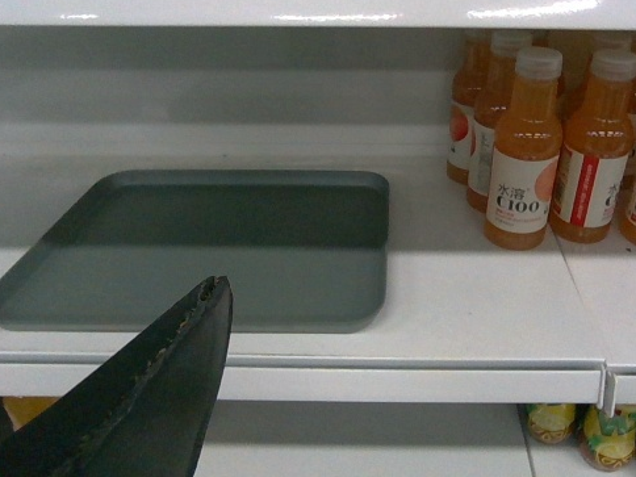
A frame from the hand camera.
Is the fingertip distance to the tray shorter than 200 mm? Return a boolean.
false
